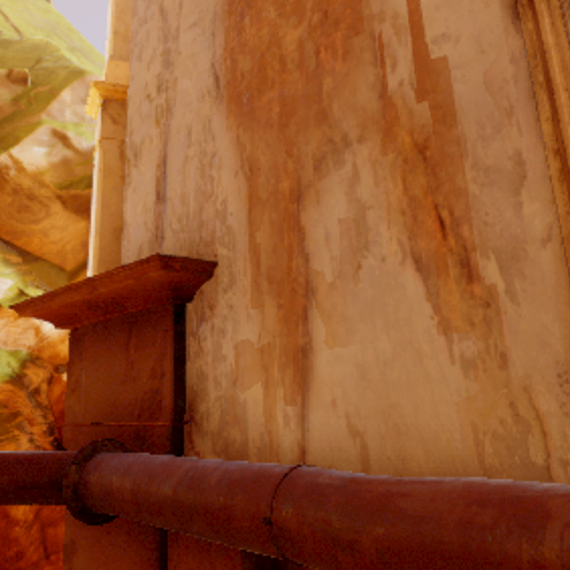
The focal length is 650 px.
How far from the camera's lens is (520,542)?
274 centimetres

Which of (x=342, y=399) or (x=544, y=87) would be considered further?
(x=342, y=399)

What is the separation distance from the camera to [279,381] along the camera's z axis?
559 cm

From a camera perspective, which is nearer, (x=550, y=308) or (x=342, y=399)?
(x=550, y=308)

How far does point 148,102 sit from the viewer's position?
7.81 meters

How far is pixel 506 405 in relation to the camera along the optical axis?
13.4 ft

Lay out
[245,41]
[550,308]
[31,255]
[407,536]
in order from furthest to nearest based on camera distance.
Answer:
[31,255], [245,41], [550,308], [407,536]

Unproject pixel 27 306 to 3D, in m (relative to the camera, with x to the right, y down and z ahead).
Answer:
(-3.20, 0.20, 8.15)

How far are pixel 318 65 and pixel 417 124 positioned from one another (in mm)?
1332

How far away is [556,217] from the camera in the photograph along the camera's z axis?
3944mm

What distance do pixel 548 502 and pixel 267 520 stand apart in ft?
5.72

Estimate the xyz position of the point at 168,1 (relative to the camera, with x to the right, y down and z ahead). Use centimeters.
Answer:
(-148, -363, 771)

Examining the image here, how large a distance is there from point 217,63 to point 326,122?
2014 mm

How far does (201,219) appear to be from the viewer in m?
6.69

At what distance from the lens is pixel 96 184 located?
15.5 m

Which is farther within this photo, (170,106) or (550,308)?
(170,106)

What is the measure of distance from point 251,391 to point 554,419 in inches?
106

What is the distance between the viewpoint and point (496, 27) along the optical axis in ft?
13.8

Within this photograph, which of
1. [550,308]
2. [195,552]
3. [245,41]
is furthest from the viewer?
[245,41]

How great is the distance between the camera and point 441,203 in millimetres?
4476

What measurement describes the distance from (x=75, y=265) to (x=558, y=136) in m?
20.5

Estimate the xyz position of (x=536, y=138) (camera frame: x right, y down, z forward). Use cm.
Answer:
(160, -95, 403)

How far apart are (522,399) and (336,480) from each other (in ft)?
3.92
